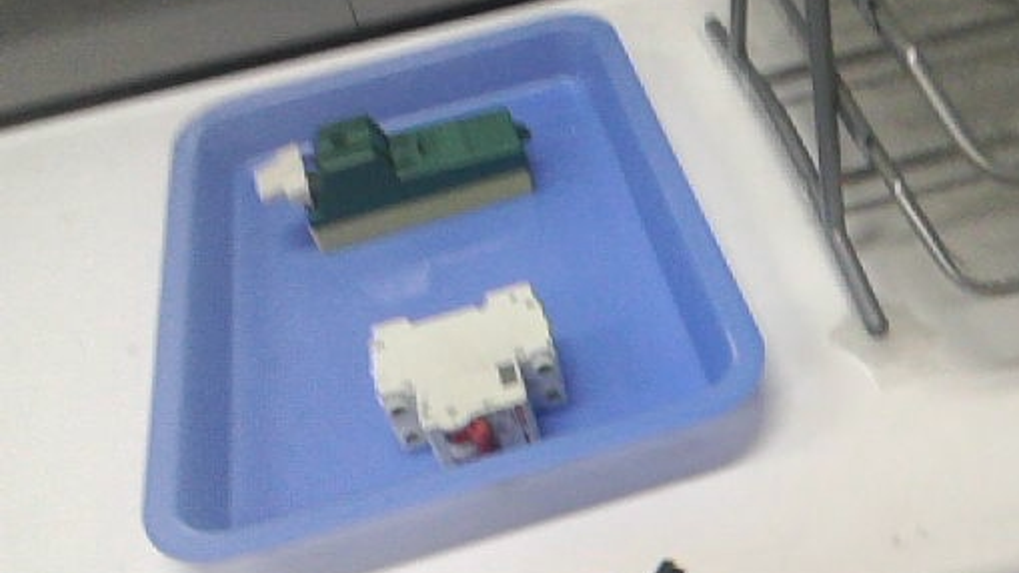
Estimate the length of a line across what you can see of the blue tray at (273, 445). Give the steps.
Actual span: about 25.9 cm
Edge pixels: (159, 352), (700, 211)
Apparent span = sqrt((700 - 159)^2 + (352 - 211)^2) = 559 px
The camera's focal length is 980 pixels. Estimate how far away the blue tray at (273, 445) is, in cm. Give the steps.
Depth = focal length * actual span / apparent span = 980 * 25.9 / 559 = 45.4 cm
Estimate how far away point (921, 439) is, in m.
0.399
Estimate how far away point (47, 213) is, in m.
0.592
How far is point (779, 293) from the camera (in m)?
0.465
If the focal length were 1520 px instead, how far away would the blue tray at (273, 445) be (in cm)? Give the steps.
Depth = focal length * actual span / apparent span = 1520 * 25.9 / 559 = 70.4 cm
